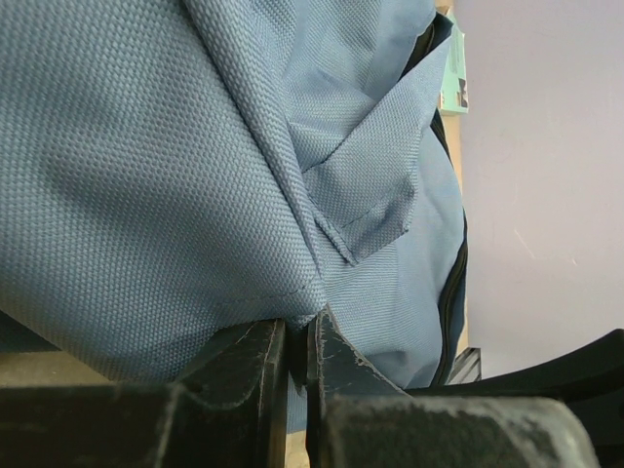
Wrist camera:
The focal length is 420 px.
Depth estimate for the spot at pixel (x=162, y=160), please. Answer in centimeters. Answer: It's about 8.6 centimeters away.
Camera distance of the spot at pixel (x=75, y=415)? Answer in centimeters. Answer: The spot at pixel (x=75, y=415) sits about 3.2 centimeters away.
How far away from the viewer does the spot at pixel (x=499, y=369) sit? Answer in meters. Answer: The depth is 0.753 meters.
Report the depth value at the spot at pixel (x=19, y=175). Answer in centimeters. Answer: Roughly 7.8 centimeters.
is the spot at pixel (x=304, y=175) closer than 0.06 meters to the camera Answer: No
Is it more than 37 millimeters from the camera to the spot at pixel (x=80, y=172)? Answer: Yes
